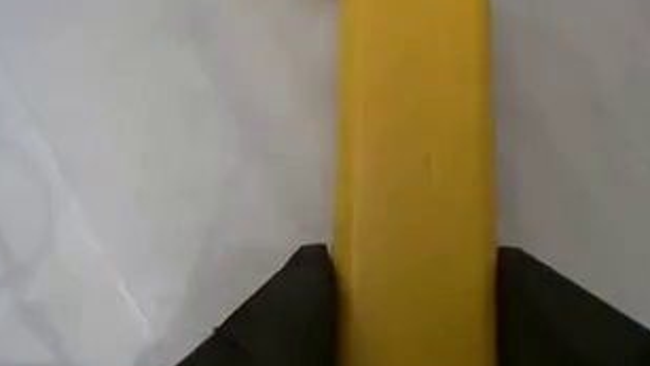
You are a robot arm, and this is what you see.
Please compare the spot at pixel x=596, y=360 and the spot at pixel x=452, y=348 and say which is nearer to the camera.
The spot at pixel x=596, y=360.
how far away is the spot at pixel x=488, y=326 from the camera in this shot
Roughly 9.6cm.
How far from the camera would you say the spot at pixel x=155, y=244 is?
Roughly 11.2cm.
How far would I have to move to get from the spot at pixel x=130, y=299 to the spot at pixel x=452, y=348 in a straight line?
Roughly 5.1cm.
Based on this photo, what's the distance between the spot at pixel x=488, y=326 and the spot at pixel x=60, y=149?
Roughly 7.4cm.
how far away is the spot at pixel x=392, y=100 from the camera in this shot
Roughly 10.4cm.
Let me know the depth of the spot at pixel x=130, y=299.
Roughly 11.0cm.
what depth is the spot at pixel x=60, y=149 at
Roughly 11.4cm.
